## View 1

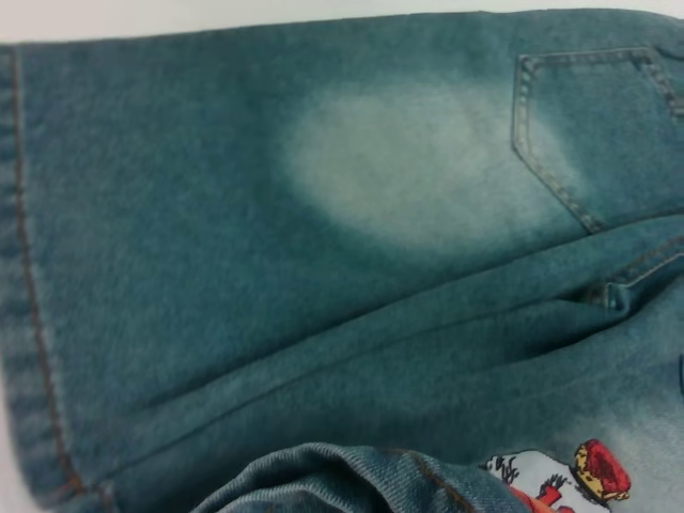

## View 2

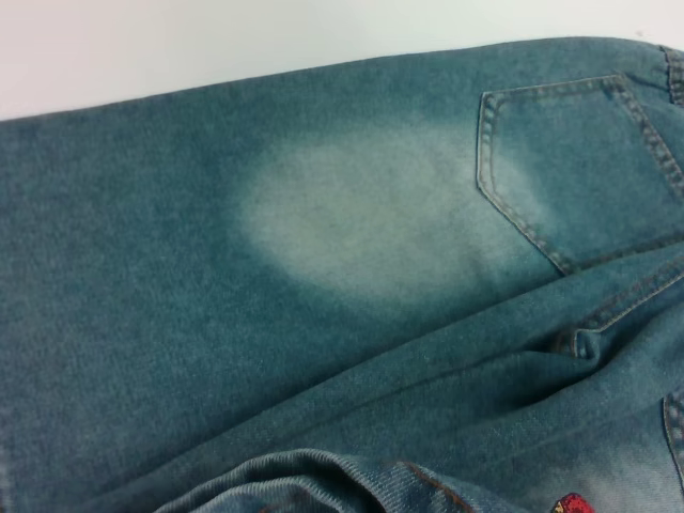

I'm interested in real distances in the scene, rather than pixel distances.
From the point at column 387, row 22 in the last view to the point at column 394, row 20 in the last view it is 0.006 m.
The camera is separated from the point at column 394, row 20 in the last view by 0.369 m.
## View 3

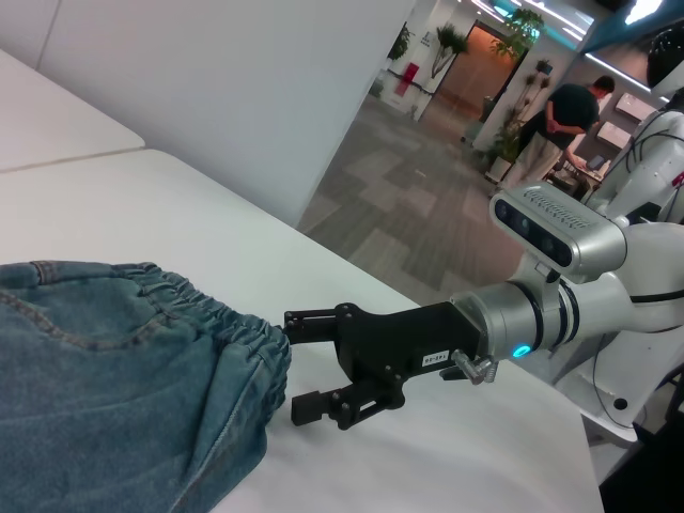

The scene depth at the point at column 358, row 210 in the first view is 0.290 m.
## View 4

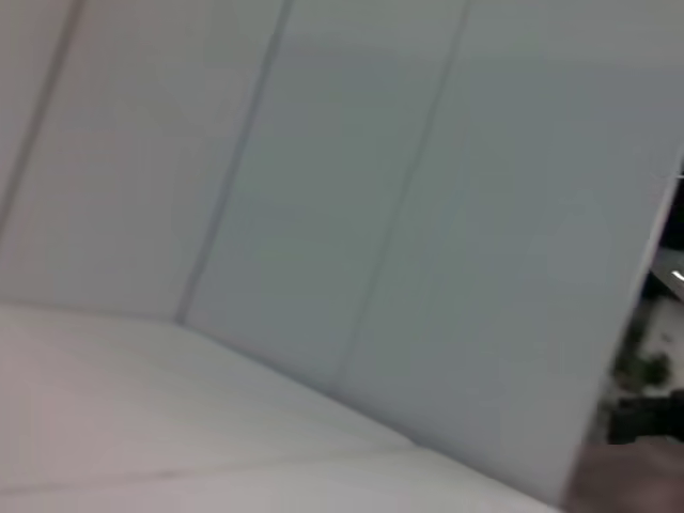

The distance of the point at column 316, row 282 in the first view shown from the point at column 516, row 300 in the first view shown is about 0.086 m.
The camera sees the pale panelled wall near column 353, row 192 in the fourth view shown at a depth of 1.047 m.
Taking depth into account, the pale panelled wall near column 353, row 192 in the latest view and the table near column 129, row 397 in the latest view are 0.504 m apart.
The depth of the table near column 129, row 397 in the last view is 0.683 m.
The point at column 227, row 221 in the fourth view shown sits 1.153 m from the camera.
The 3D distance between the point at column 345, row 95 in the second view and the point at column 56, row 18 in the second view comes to 0.140 m.
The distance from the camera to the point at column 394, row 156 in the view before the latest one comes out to 4.707 m.
